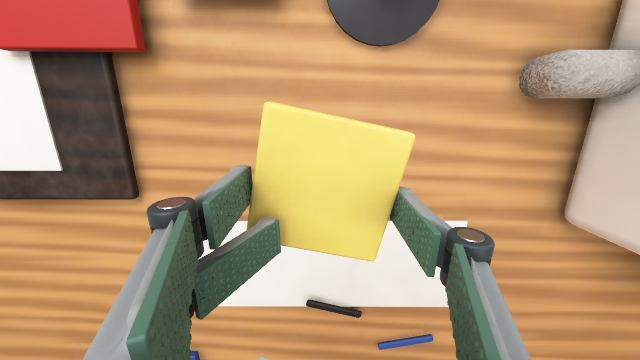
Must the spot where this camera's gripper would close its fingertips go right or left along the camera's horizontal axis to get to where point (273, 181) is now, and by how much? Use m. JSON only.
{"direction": "left", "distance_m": 0.034}

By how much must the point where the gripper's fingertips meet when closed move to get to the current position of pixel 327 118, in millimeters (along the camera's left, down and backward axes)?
(-3, -62, 16)

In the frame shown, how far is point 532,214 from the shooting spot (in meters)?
0.516

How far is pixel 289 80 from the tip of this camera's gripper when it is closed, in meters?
0.344

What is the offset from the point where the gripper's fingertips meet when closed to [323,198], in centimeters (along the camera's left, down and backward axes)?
(0.0, -1.1, -0.1)

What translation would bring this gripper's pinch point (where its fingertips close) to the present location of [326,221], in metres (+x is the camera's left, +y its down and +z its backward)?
(-0.003, 0.006, -0.006)

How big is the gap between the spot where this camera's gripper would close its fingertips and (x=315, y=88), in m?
0.335

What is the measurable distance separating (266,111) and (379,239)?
11.9 centimetres

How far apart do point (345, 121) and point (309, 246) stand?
94 mm

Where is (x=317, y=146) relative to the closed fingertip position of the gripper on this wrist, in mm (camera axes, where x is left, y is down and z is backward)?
(4, -45, 11)

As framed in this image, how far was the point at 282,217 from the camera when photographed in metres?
0.179

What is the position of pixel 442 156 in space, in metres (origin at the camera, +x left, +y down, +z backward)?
(-0.235, -0.045, -0.484)

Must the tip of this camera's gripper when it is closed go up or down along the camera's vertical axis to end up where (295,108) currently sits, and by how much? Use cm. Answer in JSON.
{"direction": "up", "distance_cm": 6.8}

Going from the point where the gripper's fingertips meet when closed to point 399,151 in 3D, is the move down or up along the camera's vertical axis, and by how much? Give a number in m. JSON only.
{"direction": "up", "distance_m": 0.042}

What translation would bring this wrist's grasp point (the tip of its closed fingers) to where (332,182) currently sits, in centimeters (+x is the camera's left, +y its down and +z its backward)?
(-0.6, -2.2, 0.3)

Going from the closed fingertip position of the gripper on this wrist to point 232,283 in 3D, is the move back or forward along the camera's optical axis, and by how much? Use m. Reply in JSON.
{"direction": "back", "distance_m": 0.031}

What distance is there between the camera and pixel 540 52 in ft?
1.431

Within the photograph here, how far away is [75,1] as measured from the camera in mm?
375

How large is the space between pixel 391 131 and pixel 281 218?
0.095 metres

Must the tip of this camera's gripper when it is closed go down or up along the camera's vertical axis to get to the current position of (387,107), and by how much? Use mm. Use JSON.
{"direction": "up", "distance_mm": 156}
